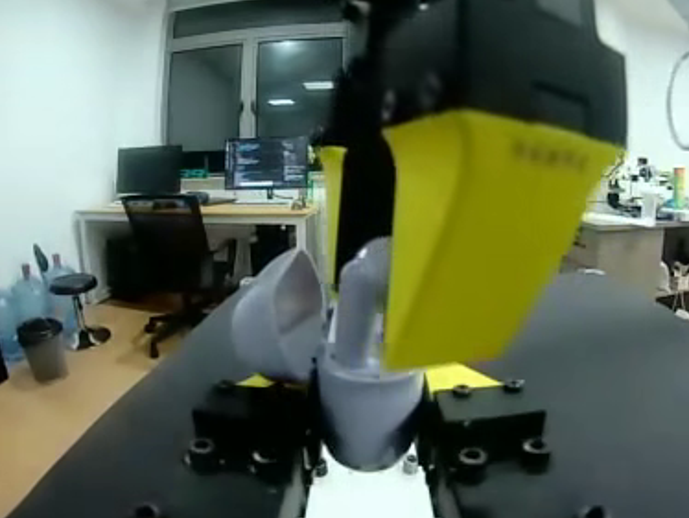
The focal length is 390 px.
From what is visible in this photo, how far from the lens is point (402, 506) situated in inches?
7.91

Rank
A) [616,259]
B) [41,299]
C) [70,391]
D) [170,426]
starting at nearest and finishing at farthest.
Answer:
[170,426]
[616,259]
[70,391]
[41,299]

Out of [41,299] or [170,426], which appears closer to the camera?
[170,426]

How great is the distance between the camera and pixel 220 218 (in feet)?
6.77

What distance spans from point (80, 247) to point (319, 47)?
238.0 cm

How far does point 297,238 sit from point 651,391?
1.93 m

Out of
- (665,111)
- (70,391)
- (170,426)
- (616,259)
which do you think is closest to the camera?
(170,426)

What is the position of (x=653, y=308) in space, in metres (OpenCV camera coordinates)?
(0.461, 0.095, 0.448)

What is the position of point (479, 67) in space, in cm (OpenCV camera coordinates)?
(1.4, -1.9, 3.4)

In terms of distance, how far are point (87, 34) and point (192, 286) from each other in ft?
6.73

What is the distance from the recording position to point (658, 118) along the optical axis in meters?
2.19

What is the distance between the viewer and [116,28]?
7.520ft

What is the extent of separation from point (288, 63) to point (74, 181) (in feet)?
6.17

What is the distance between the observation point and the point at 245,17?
269.0 cm

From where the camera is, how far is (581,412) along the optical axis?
270 mm

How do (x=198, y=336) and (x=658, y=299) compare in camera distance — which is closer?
(x=198, y=336)

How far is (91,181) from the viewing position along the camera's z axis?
93.07 inches

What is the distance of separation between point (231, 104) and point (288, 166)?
1061 millimetres

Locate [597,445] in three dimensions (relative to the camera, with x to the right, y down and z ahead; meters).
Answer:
(0.186, 0.150, 0.224)

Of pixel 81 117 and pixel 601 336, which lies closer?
pixel 601 336

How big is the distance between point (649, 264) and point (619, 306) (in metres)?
1.16

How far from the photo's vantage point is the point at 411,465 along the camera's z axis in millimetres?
232

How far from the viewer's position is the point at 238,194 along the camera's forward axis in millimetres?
2436
